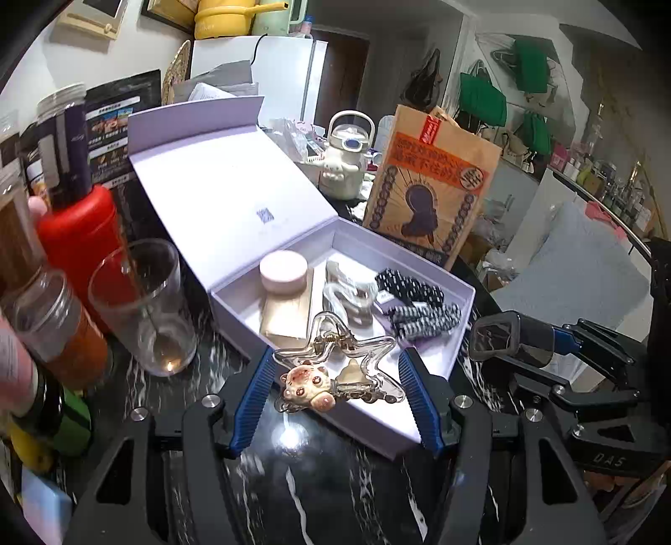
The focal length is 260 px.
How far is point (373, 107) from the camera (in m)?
2.727
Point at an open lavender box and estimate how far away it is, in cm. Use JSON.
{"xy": [436, 277], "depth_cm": 32.4}
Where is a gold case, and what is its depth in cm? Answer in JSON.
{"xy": [285, 315], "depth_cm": 24.1}
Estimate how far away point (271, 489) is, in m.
0.155
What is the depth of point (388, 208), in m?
0.344
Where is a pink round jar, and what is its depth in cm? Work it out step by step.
Location: (283, 273)
Opposite edges: (260, 272), (307, 272)
Size in the image = 307 - 260 = 47 px
True size ≈ 4.7 cm
Depth = focal length × true size / size in the image = 260 × 4.7 / 47 = 26.0 cm
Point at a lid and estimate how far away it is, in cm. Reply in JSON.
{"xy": [222, 189], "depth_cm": 27.4}
